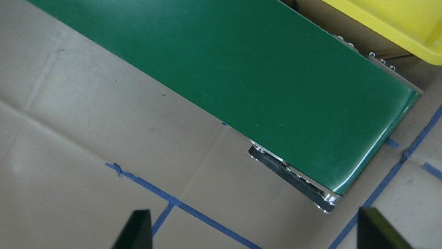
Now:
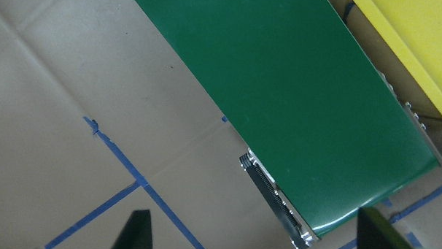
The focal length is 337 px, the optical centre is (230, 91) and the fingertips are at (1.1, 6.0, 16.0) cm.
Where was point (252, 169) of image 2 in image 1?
[262, 156]
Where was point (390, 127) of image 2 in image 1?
[363, 79]
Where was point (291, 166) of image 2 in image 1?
[292, 142]
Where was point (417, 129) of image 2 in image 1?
[387, 72]
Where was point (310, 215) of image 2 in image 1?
[325, 179]
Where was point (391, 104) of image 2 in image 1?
[355, 59]
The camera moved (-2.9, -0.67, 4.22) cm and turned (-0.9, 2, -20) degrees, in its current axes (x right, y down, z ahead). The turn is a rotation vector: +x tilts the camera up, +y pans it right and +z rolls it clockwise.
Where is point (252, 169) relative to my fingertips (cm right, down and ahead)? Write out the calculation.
In image 1: (262, 156)
Lens distortion: small
Corrected for the turn = (262, 156) rotated by (0.9, -2, 20) degrees = (227, 155)
Disparity in x = 227 − 252 = -25 px
Pixels from centre = 227 − 230 = -3 px
Depth = (focal length × move right − pixels from centre × move ahead) / disparity = (337 × (-2.9) − (-3) × 4.22) / (-25) = (-977.3 − (-12.66)) / (-25) = -964.64 / (-25) = 38.6 cm
Right of the camera = (x − centre x) × depth / focal length = (252 − 230) × 38.6 / 337 = 2.5 cm
Down from the camera = (y − centre y) × depth / focal length = (169 − 91) × 38.6 / 337 = 8.9 cm
From the fingertips = (right, down, depth) − fingertips = (2.5, 8.9, 38.6) − (1.1, 6.0, 16.0) = (1.4, 2.9, 22.6) cm
Between the fingers? no
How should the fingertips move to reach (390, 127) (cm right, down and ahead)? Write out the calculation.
In image 1: (363, 79)
Lens distortion: small
Corrected for the turn = (363, 79) rotated by (0.9, -2, 20) degrees = (347, 118)
Disparity in x = 347 − 390 = -43 px
Pixels from centre = 347 − 230 = 117 px
Depth = (focal length × move right − pixels from centre × move ahead) / disparity = (337 × (-2.9) − 117 × 4.22) / (-43) = (-977.3 − 493.74) / (-43) = -1471.04 / (-43) = 34.2 cm
Right of the camera = (x − centre x) × depth / focal length = (390 − 230) × 34.2 / 337 = 16.2 cm
Down from the camera = (y − centre y) × depth / focal length = (127 − 91) × 34.2 / 337 = 3.7 cm
From the fingertips = (right, down, depth) − fingertips = (16.2, 3.7, 34.2) − (1.1, 6.0, 16.0) = (15.1, -2.3, 18.2) cm
Between the fingers? no
